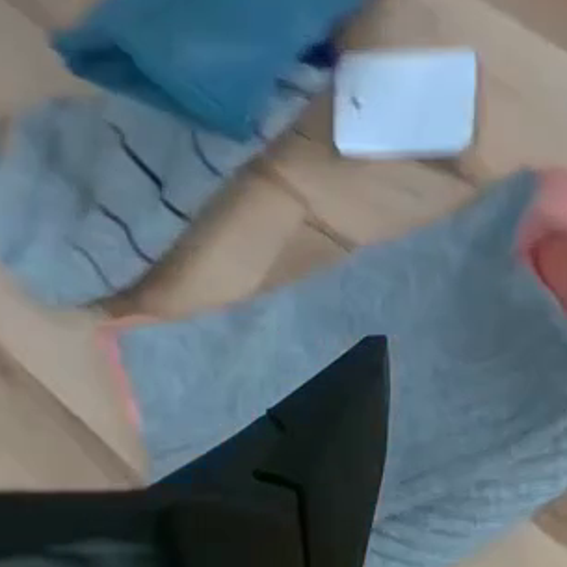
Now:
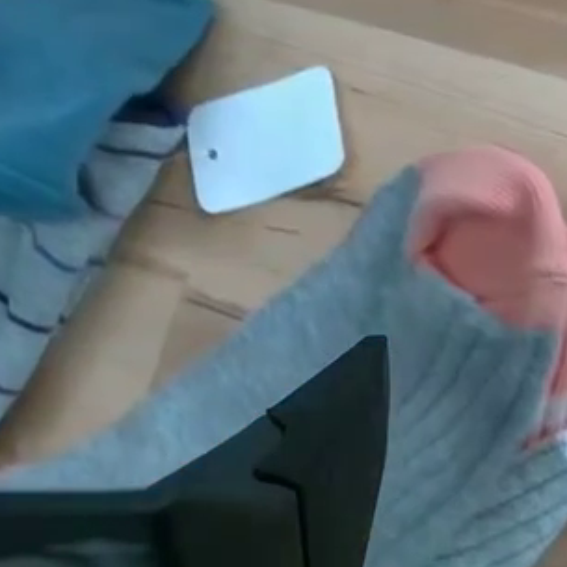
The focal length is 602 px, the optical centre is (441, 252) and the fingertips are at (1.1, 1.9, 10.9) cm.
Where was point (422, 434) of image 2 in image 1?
[492, 393]
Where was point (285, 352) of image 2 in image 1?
[384, 290]
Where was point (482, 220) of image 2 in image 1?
out of view
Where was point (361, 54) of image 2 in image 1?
[507, 46]
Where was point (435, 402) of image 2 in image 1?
[506, 373]
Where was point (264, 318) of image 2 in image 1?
[371, 257]
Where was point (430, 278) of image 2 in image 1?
[526, 274]
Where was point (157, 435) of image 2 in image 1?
[261, 327]
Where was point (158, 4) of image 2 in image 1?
out of view
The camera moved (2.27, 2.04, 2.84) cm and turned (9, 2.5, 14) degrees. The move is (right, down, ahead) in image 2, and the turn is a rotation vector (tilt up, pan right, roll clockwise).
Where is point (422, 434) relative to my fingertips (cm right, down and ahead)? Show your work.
In image 1: (492, 393)
Lens distortion: small
With the camera's turn undone = (492, 393) rotated by (-9, -2.5, -14) degrees = (514, 481)
Shift in x = 514 − 422 = 92 px
Pixels from centre = 514 − 441 = 73 px
Depth = (focal length × move right − pixels from centre × move ahead) / shift = (602 × 2.27 − 73 × 2.84) / 92 = (1366.54 − 207.32) / 92 = 1159.22 / 92 = 12.6 cm
Right of the camera = (x − centre x) × depth / focal length = (422 − 441) × 12.6 / 602 = -0.4 cm
Down from the camera = (y − centre y) × depth / focal length = (434 − 252) × 12.6 / 602 = 3.8 cm
Offset = (right, down, depth) − fingertips = (-0.4, 3.8, 12.6) − (1.1, 1.9, 10.9) = (-1.5, 1.9, 1.7) cm
Would closing now pinch that exact spot? no
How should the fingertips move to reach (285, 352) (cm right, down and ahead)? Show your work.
In image 1: (384, 290)
Lens distortion: small
With the camera's turn undone = (384, 290) rotated by (-9, -2.5, -14) degrees = (379, 403)
Shift in x = 379 − 285 = 94 px
Pixels from centre = 379 − 441 = -62 px
Depth = (focal length × move right − pixels from centre × move ahead) / shift = (602 × 2.27 − (-62) × 2.84) / 94 = (1366.54 − (-176.08)) / 94 = 1542.62 / 94 = 16.4 cm
Right of the camera = (x − centre x) × depth / focal length = (285 − 441) × 16.4 / 602 = -4.2 cm
Down from the camera = (y − centre y) × depth / focal length = (352 − 252) × 16.4 / 602 = 2.7 cm
Offset = (right, down, depth) − fingertips = (-4.2, 2.7, 16.4) − (1.1, 1.9, 10.9) = (-5.3, 0.8, 5.5) cm
Would closing now pinch that exact spot? no
